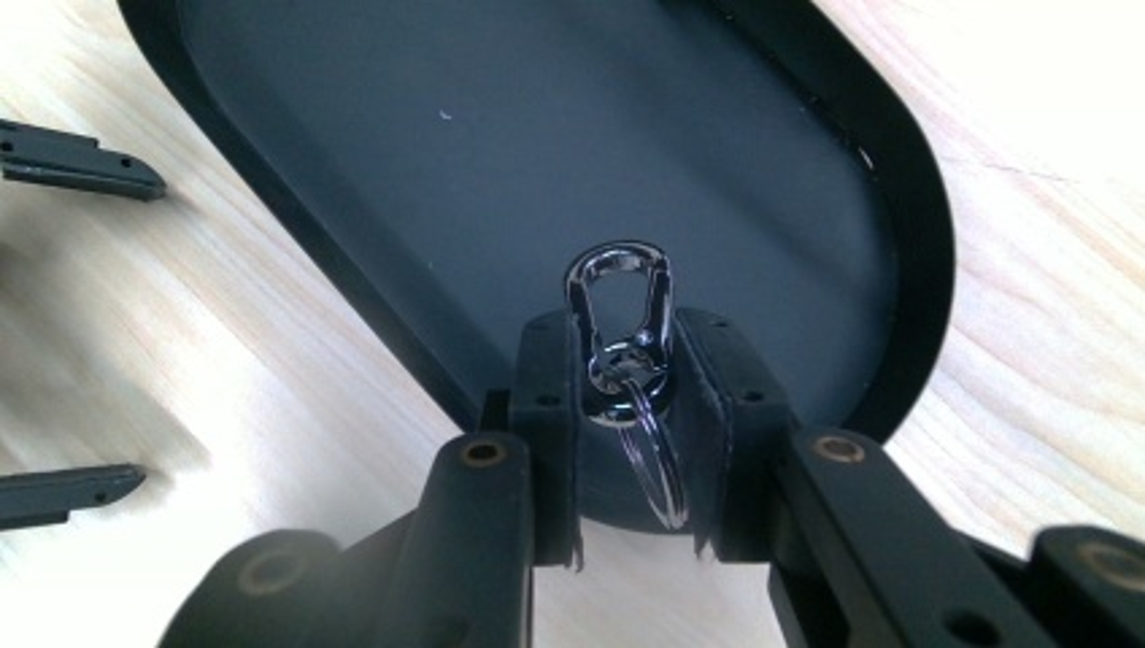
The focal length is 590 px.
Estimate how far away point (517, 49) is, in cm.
19.7
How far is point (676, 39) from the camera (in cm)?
19.3
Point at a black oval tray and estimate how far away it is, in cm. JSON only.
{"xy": [463, 139], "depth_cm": 19.6}
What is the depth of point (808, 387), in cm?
18.7
